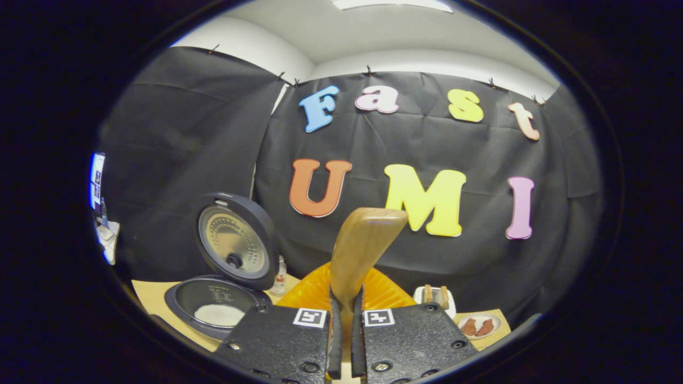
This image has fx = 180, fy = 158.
**What distance is the wooden spoon from the camera at (centimeters)? (Use NOT_FOUND if it's out of view.)**
Approximately 8.4cm.

**Give the 3D distance separating the surface at 318,84 and the surface at 271,190. [centimeters]**
Roughly 89.2cm.

